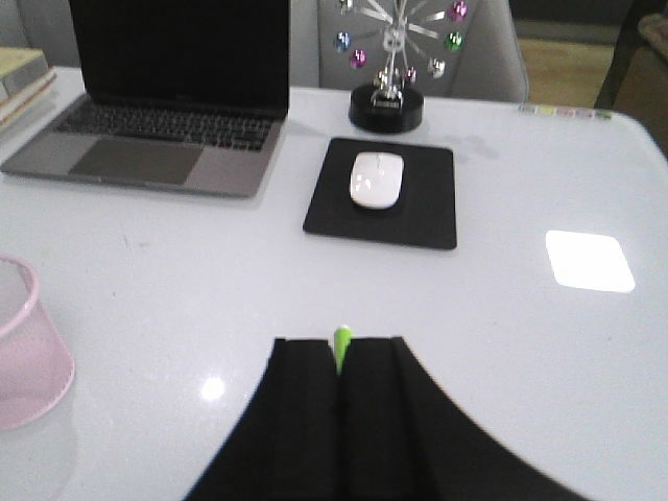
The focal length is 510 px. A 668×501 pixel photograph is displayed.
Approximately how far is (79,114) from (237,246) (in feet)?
1.145

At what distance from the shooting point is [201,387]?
40.6 cm

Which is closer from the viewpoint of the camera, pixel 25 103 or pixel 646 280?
pixel 646 280

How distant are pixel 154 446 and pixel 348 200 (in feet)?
1.061

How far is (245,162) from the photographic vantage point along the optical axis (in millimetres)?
626

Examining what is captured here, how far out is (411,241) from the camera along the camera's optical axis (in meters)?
0.540

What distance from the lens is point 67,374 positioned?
39.9cm

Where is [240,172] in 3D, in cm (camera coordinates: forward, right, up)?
(61.1, -10.7, 7.8)

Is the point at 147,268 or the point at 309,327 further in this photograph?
the point at 147,268

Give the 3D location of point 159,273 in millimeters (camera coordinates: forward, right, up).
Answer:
(496, -165, -34)

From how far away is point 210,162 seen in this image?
0.623 m

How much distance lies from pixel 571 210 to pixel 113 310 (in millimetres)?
497

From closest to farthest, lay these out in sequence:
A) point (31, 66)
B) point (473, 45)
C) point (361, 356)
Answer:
point (361, 356) → point (31, 66) → point (473, 45)

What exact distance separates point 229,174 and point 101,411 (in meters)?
0.303

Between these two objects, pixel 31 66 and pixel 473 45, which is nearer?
pixel 31 66

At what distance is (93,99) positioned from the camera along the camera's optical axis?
736mm

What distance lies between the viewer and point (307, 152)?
0.664 metres

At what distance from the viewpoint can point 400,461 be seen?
0.260 feet

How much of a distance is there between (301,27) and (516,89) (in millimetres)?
369

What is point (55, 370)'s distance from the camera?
15.12 inches

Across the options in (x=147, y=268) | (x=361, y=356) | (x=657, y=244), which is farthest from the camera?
(x=657, y=244)

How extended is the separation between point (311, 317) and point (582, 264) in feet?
0.934

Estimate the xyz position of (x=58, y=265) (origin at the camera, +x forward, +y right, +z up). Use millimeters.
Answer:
(499, -262, -26)
